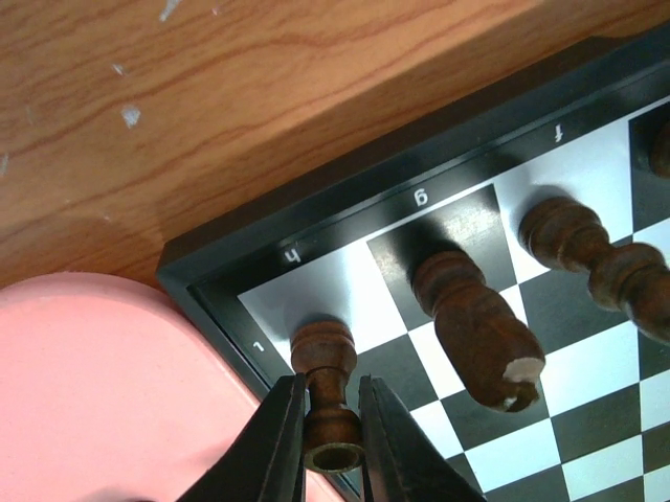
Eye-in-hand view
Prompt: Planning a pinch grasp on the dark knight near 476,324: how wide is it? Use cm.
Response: 1.6 cm

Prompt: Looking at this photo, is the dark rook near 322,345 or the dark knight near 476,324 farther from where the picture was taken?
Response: The dark rook

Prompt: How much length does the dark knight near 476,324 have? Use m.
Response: 0.038 m

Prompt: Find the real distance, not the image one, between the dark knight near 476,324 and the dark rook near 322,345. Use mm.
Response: 37 mm

